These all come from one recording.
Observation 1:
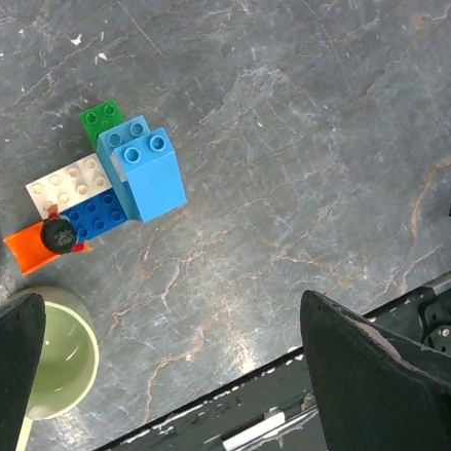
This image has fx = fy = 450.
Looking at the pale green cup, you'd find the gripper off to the right in this shot.
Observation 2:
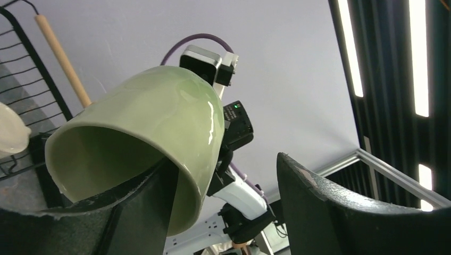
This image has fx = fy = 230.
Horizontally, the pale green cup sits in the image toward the left.
